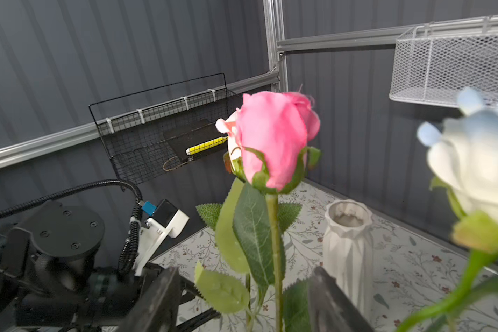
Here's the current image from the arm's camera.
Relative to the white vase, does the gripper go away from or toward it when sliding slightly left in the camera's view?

Away from.

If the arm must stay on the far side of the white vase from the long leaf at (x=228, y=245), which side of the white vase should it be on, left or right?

Right.

